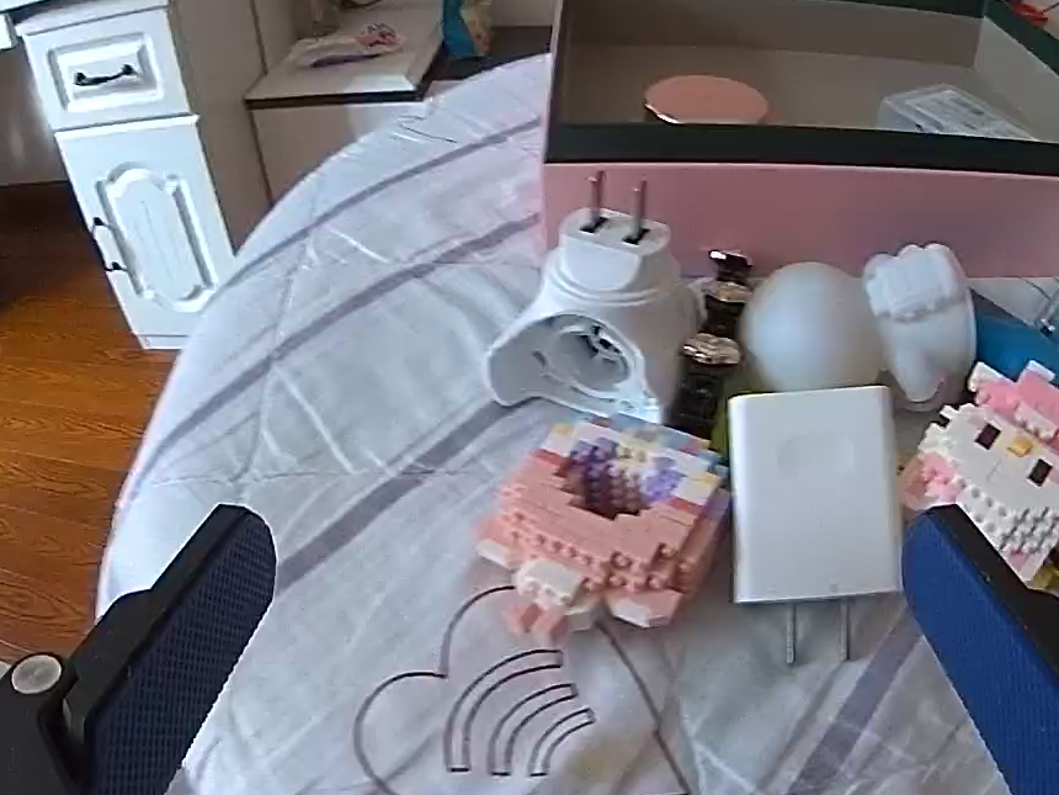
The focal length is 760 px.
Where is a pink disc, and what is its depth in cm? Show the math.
Position in the image: (709, 96)
Edge pixels: (643, 99), (766, 99)
Span in the image = 766 − 643 = 123 px
True span ≈ 4.5 cm
Distance = focal length × true span ÷ span in the image = 760 × 4.5 ÷ 123 = 27.8 cm
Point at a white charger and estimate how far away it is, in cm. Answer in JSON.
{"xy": [809, 491], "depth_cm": 16.1}
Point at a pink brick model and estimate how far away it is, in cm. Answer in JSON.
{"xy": [606, 524], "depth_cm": 16.2}
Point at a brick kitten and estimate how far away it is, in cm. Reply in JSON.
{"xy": [1020, 454], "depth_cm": 15.1}
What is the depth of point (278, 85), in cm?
115.7
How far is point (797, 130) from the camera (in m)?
0.242
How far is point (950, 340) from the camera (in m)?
0.194
